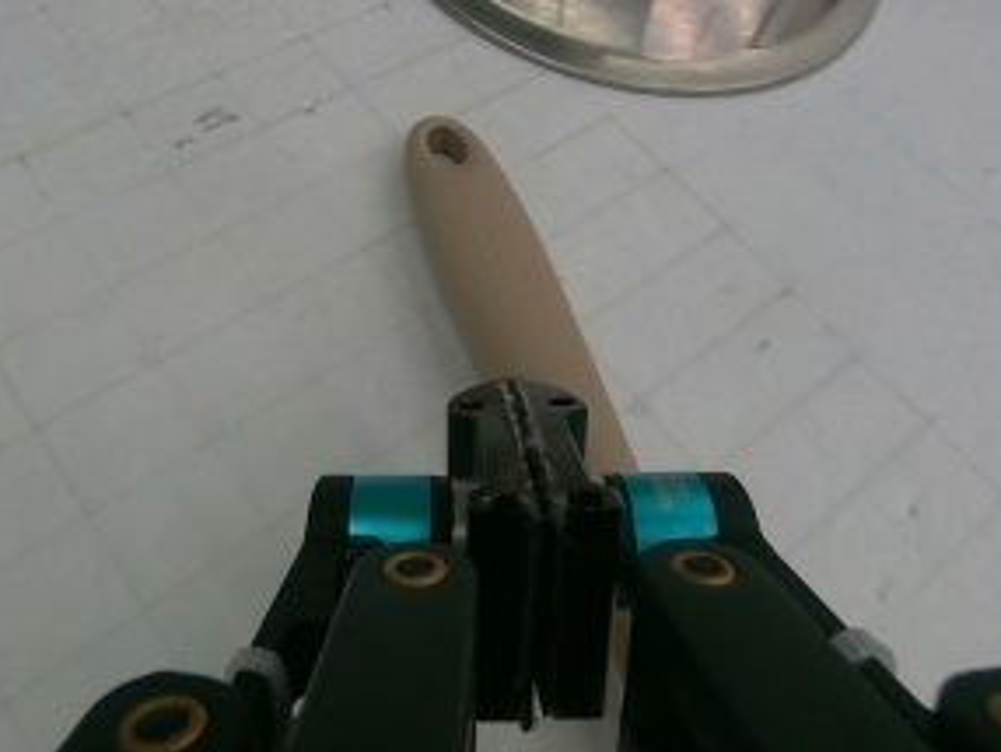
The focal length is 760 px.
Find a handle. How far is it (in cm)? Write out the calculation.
Location: (484, 250)
Opposite edges: (458, 327), (557, 283)
Size in pixels = sqrt((557 - 458)^2 + (327 - 283)^2) = 108 px
Real size: about 2.2 cm
Distance = focal length * real size / size in pixels = 760 * 2.2 / 108 = 15.5 cm
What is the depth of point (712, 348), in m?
0.156
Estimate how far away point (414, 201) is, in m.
0.159
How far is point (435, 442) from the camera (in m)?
0.141
